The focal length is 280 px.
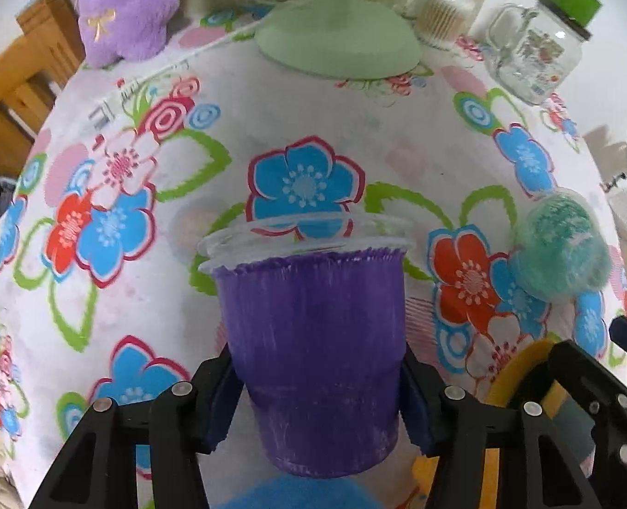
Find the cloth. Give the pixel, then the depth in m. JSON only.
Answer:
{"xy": [174, 299], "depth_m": 0.156}

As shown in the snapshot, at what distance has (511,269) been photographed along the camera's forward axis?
0.567 ft

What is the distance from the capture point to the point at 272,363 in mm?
71

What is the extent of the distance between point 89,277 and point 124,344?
2.26 inches

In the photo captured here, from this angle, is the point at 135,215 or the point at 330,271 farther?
the point at 135,215

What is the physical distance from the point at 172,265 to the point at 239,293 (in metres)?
0.111

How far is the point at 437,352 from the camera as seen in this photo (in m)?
0.154

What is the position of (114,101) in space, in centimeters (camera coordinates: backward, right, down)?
(-20.0, -19.8, -15.4)

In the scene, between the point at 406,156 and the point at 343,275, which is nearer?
the point at 343,275

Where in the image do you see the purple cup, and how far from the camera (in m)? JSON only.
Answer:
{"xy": [313, 346], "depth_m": 0.068}

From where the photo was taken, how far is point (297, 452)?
7.1 cm

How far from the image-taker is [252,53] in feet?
0.726

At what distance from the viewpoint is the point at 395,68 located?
0.217m

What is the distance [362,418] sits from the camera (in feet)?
0.236

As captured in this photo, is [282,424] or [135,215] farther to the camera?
[135,215]

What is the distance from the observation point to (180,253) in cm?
16.3

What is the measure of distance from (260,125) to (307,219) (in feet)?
0.281

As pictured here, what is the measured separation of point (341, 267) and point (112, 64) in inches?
14.94

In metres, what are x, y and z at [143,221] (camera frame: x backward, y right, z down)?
(-0.168, -0.116, -0.023)
